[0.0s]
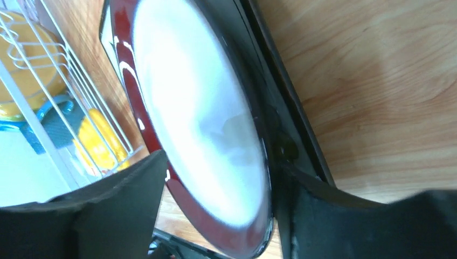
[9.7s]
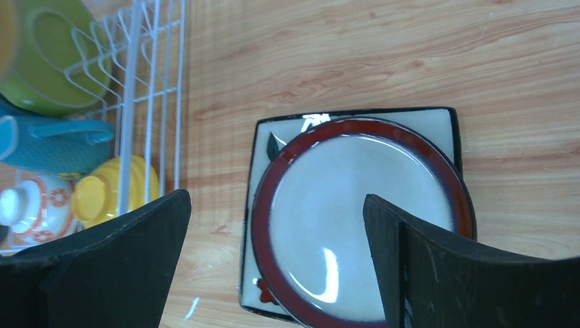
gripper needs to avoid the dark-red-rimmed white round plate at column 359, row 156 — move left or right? Left.
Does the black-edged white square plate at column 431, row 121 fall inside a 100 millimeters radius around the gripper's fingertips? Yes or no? No.
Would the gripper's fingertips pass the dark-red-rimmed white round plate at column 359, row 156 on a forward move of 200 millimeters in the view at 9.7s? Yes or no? Yes.
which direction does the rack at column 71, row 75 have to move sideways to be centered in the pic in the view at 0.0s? Right.
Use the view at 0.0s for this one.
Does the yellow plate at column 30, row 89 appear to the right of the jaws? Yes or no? No.
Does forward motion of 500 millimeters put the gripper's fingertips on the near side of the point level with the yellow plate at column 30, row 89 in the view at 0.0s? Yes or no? No.
